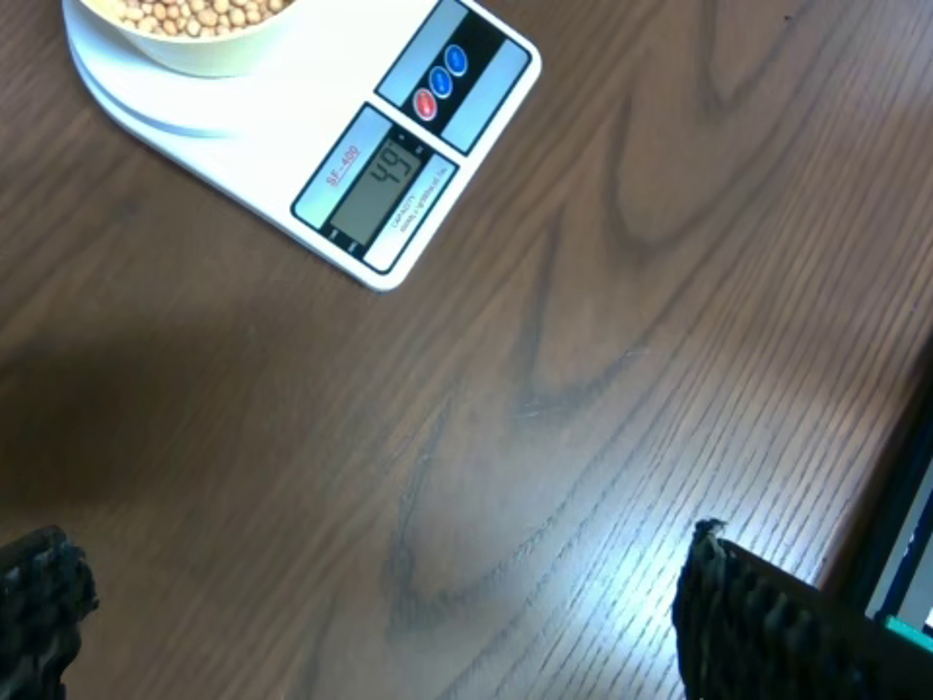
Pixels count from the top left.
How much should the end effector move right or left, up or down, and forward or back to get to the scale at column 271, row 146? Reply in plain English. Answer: To land the fingertips on the scale, translate the gripper 5.5 cm to the left, 2.8 cm up and 23.8 cm forward.
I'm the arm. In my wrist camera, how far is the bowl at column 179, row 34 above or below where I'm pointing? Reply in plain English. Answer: The up/down offset of the bowl from the tool axis, in the gripper's frame, is 7.6 cm up.
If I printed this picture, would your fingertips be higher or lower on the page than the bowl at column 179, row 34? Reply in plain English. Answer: In the picture, the fingertips appear lower than the bowl at column 179, row 34.
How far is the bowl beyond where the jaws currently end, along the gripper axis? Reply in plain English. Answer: Along where the gripper points, the separation between its tips and the bowl is 21.4 cm.
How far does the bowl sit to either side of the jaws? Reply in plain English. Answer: The lateral move that lines the hand up with the bowl is 8.4 cm to the left.
